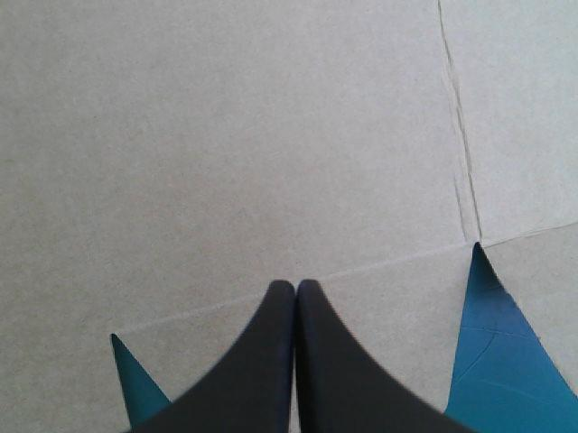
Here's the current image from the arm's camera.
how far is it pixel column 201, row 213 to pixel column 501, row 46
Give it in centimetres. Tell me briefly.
The Euclidean distance from pixel column 201, row 213 to pixel column 501, row 46 measures 15.9 centimeters.
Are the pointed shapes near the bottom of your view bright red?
No, the pointed shapes are blue, not red.
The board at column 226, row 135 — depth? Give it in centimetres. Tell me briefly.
From the lens, the board at column 226, row 135 is about 20.6 centimeters away.
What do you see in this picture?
I see a pale, creased cardboard-like surface with pointed blue areas near the bottom and a dark gripper-like shape in the lower middle.
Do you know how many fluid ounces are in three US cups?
Three US cups hold 24 US fluid ounces.
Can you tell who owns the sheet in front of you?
No, I can't tell.
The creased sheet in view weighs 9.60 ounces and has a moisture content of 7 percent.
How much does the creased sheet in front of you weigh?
The creased sheet weighs 9.60 ounces.
